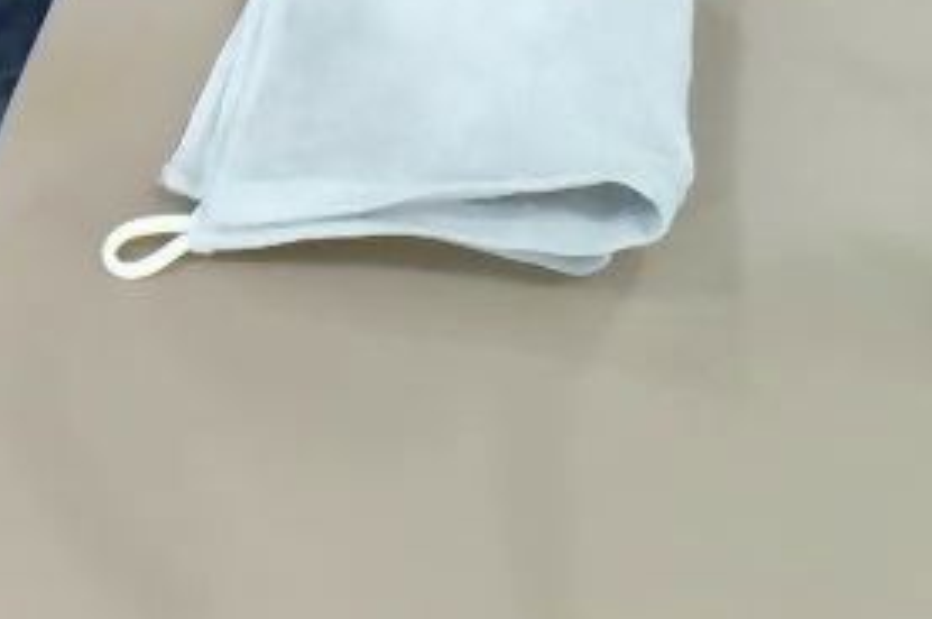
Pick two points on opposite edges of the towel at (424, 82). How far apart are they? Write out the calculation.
Actual span ≈ 19.5 cm
Opposite edges: (210, 82), (688, 82)
Apparent span = 688 - 210 = 478 px
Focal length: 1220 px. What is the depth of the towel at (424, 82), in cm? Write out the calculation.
Distance = focal length * actual span / apparent span = 1220 * 19.5 / 478 = 49.8 cm
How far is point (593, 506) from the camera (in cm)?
41.6
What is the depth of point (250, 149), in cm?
45.7
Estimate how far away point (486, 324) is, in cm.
43.7
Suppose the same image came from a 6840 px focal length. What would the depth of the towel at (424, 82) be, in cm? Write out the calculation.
Distance = focal length * actual span / apparent span = 6840 * 19.5 / 478 = 279.0 cm
